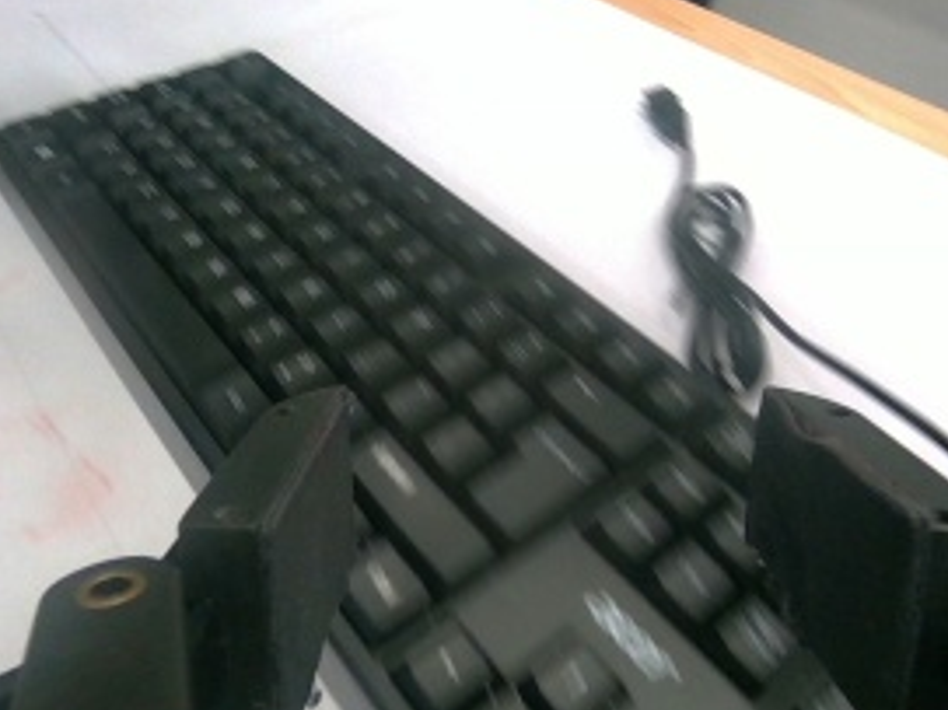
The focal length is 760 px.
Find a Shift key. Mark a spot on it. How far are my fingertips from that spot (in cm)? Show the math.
Where the fingertips would meet: at (545, 445), depth ~ 11.2 cm
Shift key: at (439, 533), depth ~ 18.3 cm
Ahead = object depth - fingertip depth = 18.3 - 11.2 = 7.1 cm
Right of the fingertips ~ -2.0 cm
Down from the fingertips ~ 2.5 cm
Straight-line distance = sqrt(ahead**2 + right**2 + down**2) = sqrt(7.1**2 + (-2.0)**2 + 2.5**2) = 7.8 cm
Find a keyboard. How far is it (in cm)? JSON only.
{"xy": [592, 680], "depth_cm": 16.1}
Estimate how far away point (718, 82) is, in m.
0.40
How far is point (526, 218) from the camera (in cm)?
31.0
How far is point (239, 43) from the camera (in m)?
0.41
